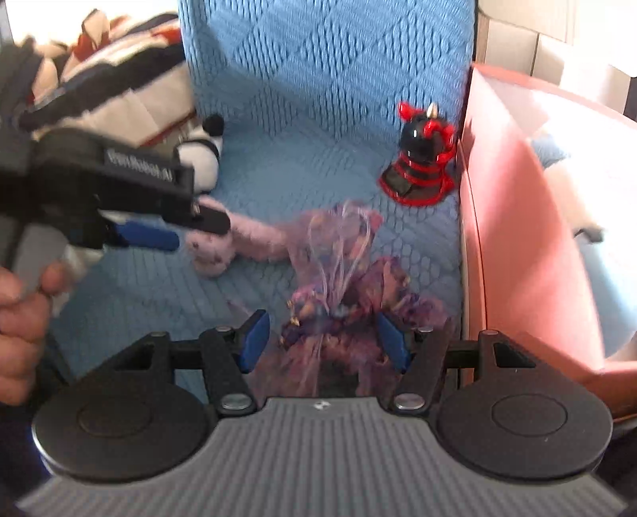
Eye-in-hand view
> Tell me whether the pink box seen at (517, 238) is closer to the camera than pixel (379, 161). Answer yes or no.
Yes
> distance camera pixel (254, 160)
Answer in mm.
~350 mm
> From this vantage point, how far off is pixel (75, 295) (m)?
~0.240 m
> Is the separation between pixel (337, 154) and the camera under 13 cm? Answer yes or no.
No
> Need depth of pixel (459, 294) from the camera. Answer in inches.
~8.5 in
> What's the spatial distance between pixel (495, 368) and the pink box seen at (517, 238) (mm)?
~90 mm
